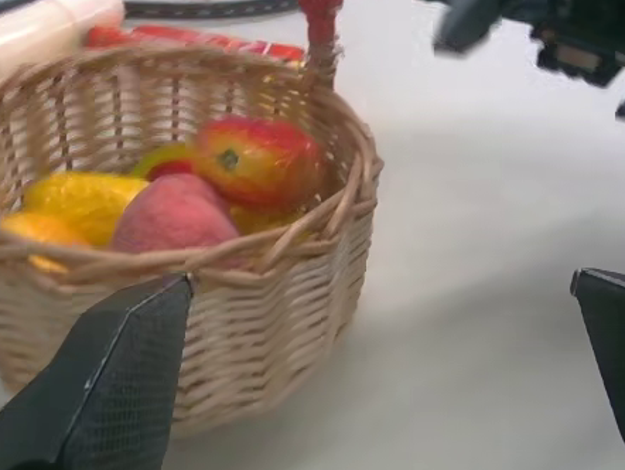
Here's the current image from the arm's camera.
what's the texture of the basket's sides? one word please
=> woven
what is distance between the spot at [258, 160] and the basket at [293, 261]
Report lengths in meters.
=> Approx. 0.06 meters.
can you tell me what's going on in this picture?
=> a wicker basket holding colourful fruit sits on a pale surface, with dark gripper fingers at the edges and a few other items behind it.
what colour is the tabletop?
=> white or light grey
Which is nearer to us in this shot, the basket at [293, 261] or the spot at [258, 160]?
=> The basket.
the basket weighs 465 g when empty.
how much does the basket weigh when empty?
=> it weighs 465 g when empty.
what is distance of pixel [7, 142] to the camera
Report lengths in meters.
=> Approx. 0.29 meters.
